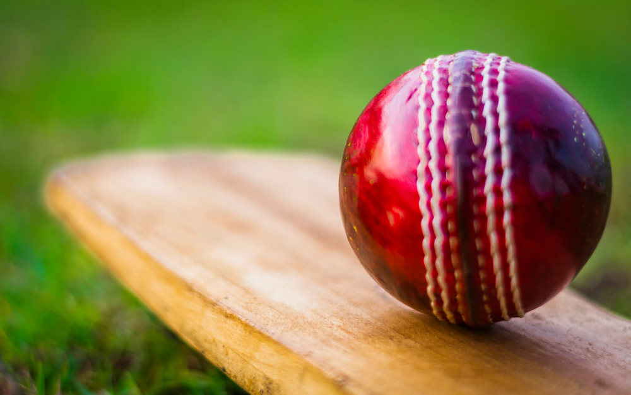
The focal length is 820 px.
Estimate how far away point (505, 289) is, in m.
0.217
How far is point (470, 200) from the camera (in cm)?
21.0
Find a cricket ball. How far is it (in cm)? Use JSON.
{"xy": [474, 189], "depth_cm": 21.0}
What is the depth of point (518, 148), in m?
0.210
